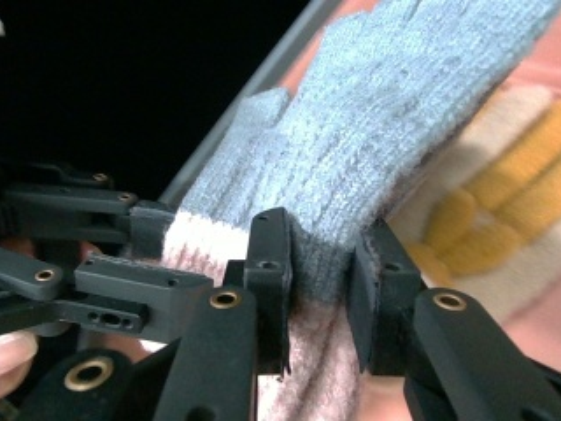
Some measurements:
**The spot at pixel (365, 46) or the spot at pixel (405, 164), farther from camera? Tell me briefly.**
The spot at pixel (365, 46) is further.

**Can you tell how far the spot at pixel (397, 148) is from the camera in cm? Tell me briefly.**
Around 9.4 cm.

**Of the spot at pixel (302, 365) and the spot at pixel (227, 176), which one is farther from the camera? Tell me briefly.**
The spot at pixel (227, 176) is deeper.

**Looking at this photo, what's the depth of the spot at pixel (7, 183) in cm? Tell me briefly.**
Close to 15.7 cm.

